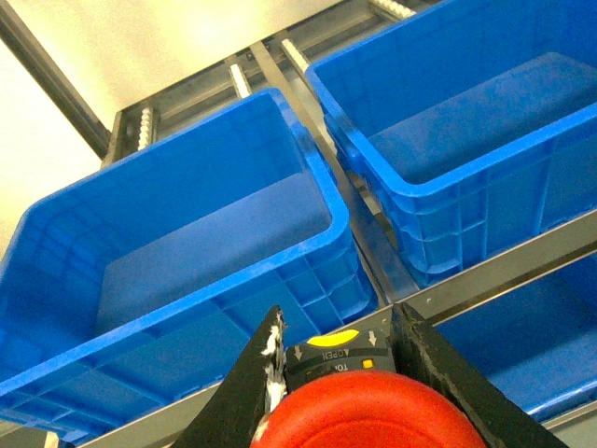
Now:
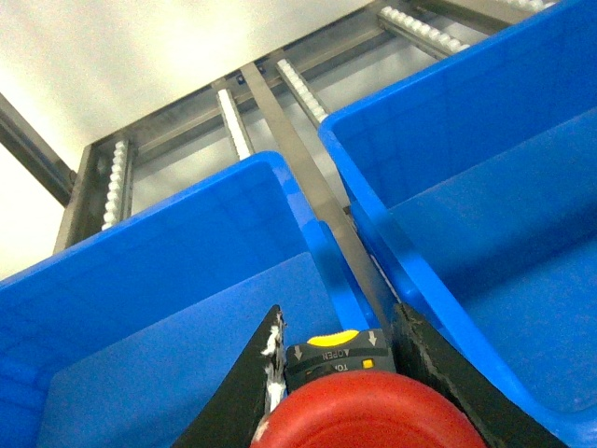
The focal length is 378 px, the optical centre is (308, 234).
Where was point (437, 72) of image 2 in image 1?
[391, 31]
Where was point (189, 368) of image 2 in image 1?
[210, 252]
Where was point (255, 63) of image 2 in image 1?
[262, 41]
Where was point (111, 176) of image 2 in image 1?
[140, 135]
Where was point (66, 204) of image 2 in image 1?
[104, 156]
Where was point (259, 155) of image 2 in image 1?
[264, 90]
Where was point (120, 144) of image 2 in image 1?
[146, 110]
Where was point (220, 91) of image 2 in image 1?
[232, 66]
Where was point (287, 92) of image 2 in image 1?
[291, 68]
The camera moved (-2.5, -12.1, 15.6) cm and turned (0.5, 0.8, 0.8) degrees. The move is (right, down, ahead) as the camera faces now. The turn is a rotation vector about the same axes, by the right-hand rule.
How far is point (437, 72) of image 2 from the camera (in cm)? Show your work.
Same point in image 1: (391, 31)
Lens distortion: small
Corrected for the turn = (391, 31) rotated by (-0.5, -0.8, -0.8) degrees = (382, 35)
Disparity in x = 382 − 437 = -55 px
Pixels from centre = 382 − 308 = 74 px
Depth = (focal length × move right − pixels from centre × move ahead) / disparity = (378 × (-2.5) − 74 × 15.6) / (-55) = (-945 − 1154.4) / (-55) = -2099.4 / (-55) = 38.2 cm
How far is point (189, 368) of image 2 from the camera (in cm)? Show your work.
Same point in image 1: (210, 252)
Lens distortion: small
Corrected for the turn = (210, 252) rotated by (-0.5, -0.8, -0.8) degrees = (205, 257)
Disparity in y = 257 − 368 = -111 px
Pixels from centre = 257 − 234 = 23 px
Depth = (focal length × move down − pixels from centre × move ahead) / disparity = (378 × (-12.1) − 23 × 15.6) / (-111) = (-4573.8 − 358.8) / (-111) = -4932.6 / (-111) = 44.4 cm
